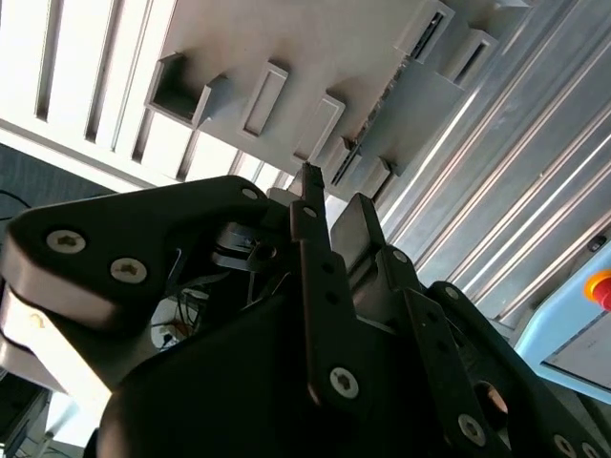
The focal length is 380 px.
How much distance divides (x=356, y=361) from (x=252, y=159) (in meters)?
0.27

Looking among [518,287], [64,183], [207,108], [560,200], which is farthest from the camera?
[64,183]

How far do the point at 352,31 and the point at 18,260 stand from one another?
0.26m

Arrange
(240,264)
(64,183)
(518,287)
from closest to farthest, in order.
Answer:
(240,264)
(518,287)
(64,183)

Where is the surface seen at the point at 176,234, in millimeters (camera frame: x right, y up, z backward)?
(-31, -2, -90)

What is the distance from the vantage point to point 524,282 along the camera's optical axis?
37.8 cm

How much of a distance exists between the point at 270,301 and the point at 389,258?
5.7 centimetres

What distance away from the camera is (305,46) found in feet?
0.88

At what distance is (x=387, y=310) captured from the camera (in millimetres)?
106

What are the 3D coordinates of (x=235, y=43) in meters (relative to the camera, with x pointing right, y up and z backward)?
(-0.049, 0.130, -0.268)

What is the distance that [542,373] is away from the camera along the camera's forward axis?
0.39 meters

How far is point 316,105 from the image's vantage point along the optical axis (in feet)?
0.94

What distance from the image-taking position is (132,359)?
6.9 centimetres

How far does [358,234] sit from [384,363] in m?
0.07

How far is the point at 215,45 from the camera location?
0.27 m

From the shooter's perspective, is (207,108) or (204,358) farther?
(207,108)

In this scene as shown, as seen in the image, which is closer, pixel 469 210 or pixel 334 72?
pixel 334 72

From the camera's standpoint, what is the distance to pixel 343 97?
0.933ft

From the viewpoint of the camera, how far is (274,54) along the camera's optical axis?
270 millimetres

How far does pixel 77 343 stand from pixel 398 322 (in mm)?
72

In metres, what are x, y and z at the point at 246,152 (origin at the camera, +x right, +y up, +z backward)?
(-0.047, 0.060, -0.310)

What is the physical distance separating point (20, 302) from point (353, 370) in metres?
0.06
